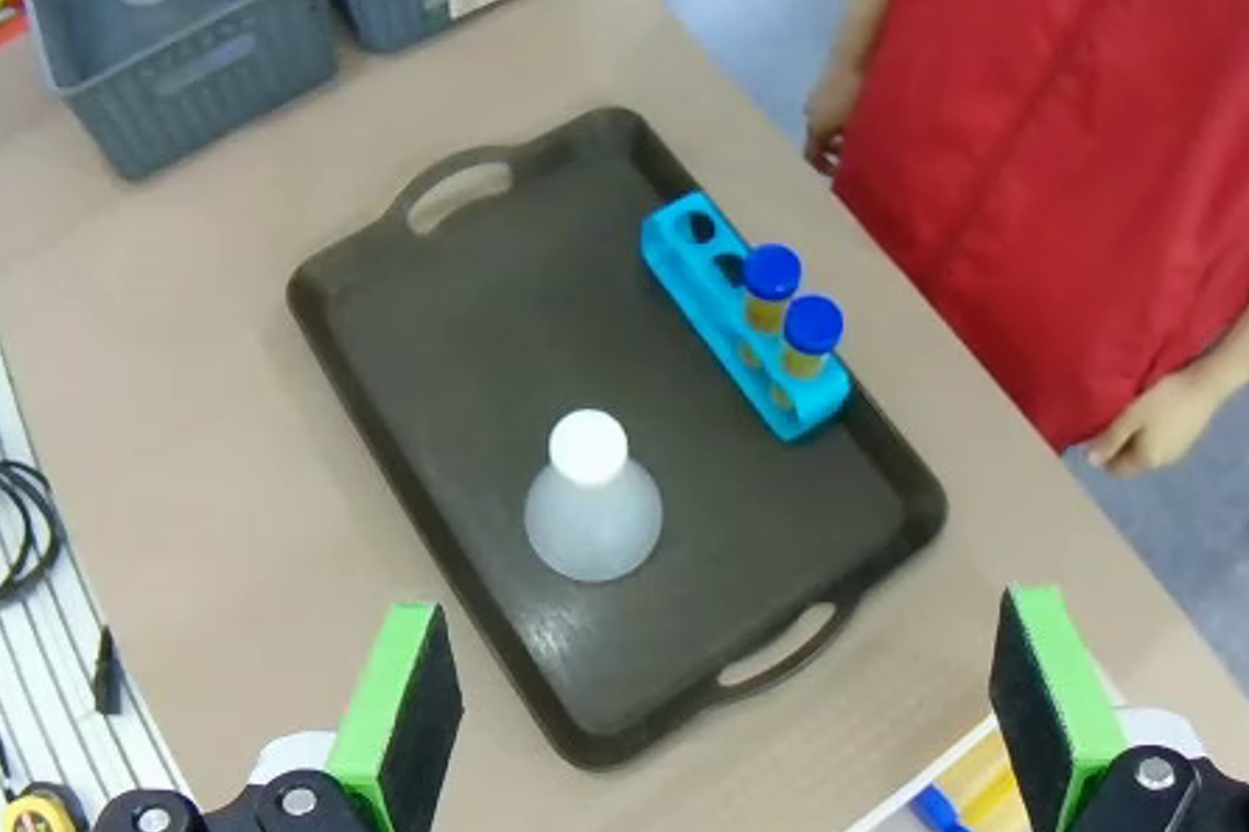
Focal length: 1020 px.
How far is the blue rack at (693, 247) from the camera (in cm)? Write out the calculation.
Physical size ≈ 17.2 cm
Edge pixels: (659, 211), (825, 419)
Size in the image = √((825 − 659)² + (419 − 211)²) = 266 px
Distance = focal length × physical size / size in the image = 1020 × 17.2 / 266 = 66.0 cm
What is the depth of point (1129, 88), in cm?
55.4
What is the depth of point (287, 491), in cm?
61.7
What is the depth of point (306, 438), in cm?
63.5
